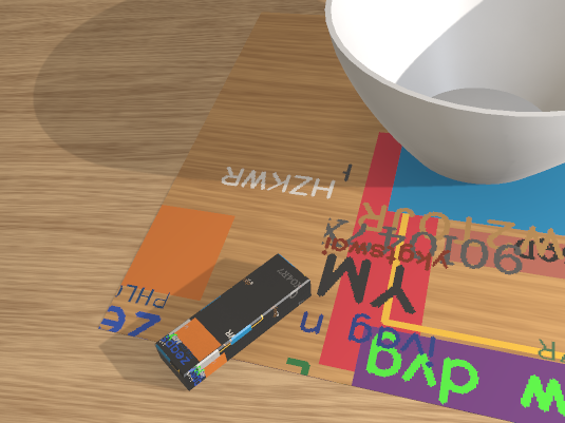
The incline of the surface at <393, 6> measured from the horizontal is 63 degrees.
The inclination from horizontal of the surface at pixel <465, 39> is 56 degrees.
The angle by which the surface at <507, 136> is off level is 69 degrees.
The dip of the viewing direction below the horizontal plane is 47 degrees.
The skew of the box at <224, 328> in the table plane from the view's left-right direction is 42 degrees.
